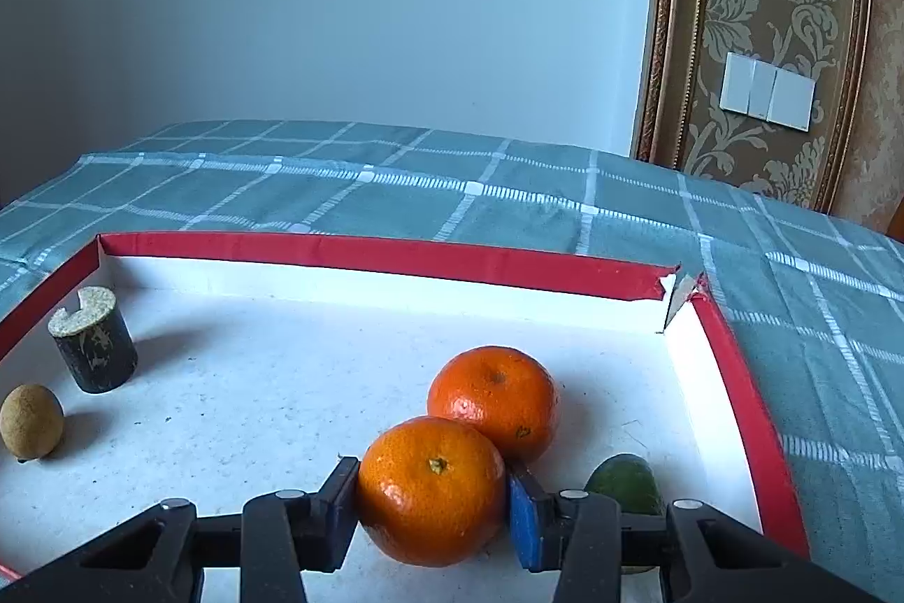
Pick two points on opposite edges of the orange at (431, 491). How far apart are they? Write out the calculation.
Real span ~ 3.7 cm
Edge pixels: (423, 565), (440, 418)
Span in the image = sqrt((440 - 423)**2 + (565 - 418)**2) = 148 px
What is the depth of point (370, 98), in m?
0.725
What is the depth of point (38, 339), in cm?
20.7
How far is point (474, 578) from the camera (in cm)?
14.6
